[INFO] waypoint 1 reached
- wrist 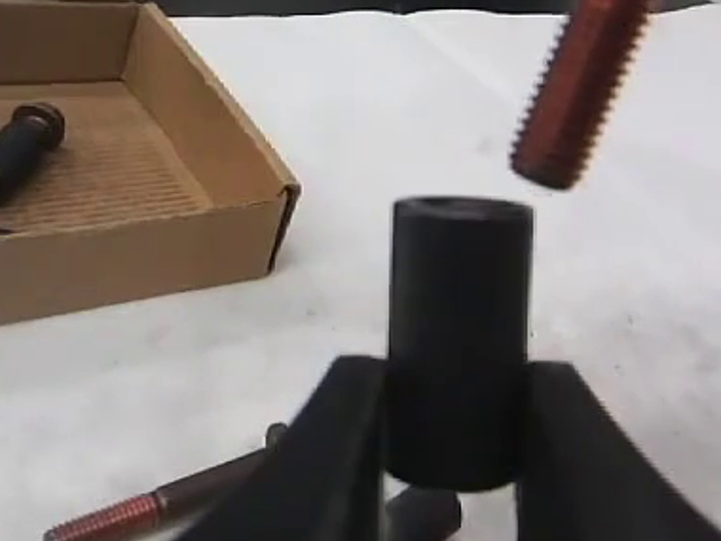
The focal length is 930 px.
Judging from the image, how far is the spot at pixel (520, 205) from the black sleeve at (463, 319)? 0.018 metres
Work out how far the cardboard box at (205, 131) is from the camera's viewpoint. 0.385 metres
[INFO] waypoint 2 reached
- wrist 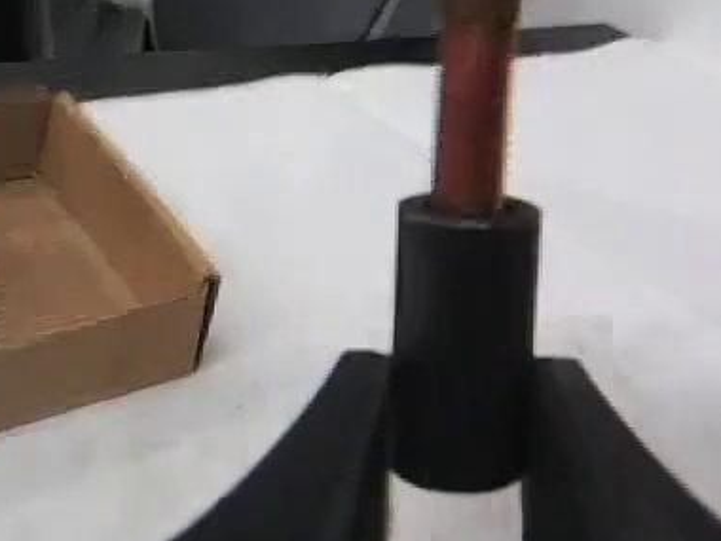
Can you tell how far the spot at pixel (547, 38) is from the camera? 0.801 metres
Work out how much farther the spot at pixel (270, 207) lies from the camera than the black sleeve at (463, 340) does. 0.358 metres
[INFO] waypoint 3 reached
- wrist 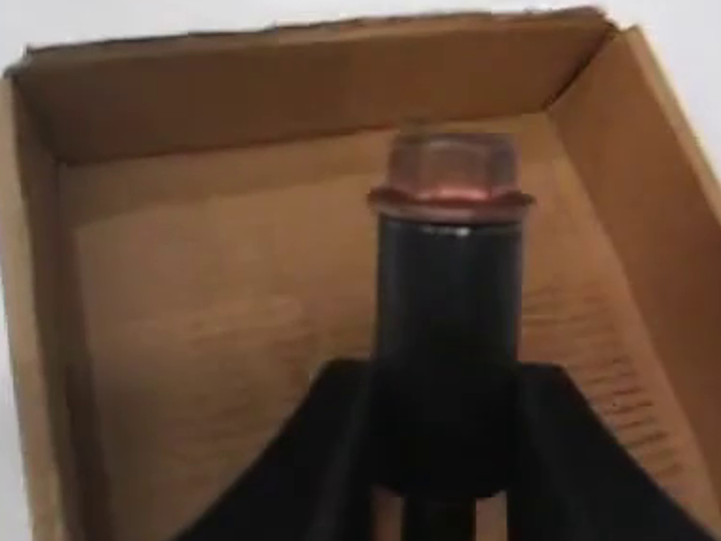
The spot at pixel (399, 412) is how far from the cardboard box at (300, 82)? 0.128 metres
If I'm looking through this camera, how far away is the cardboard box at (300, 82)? 0.224 metres
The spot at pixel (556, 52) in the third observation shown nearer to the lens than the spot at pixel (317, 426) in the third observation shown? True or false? false
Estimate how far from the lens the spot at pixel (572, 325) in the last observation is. 0.239 metres
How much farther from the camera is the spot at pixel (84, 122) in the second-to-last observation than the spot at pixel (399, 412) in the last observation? 0.301 metres
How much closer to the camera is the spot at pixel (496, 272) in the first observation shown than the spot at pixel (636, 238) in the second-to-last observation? 0.402 metres
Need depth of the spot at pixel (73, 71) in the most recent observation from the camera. 0.199 metres
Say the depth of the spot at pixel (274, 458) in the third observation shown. 0.094 metres
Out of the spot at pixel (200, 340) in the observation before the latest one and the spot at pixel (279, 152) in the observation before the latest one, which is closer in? the spot at pixel (200, 340) in the observation before the latest one
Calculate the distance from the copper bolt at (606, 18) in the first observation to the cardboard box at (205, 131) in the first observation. 0.305 metres
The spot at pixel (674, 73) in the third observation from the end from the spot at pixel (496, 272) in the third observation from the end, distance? 0.594 metres
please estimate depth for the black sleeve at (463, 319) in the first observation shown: 0.112 metres
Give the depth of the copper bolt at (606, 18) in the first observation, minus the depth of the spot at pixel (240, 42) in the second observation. -0.972 metres
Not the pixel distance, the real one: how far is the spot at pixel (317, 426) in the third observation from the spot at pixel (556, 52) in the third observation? 0.170 metres
